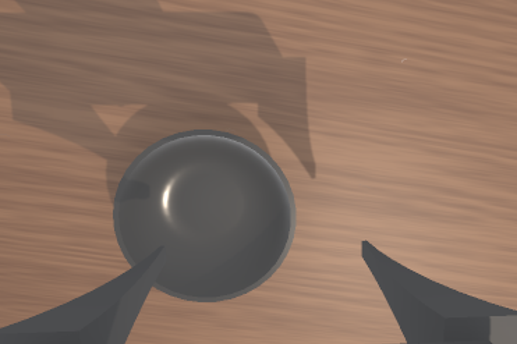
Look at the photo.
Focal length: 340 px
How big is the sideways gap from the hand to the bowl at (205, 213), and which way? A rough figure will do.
Left: 36 mm
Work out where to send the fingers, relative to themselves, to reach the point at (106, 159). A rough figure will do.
Left: 95 mm / up: 38 mm / forward: 46 mm
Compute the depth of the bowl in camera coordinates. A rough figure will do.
210 mm
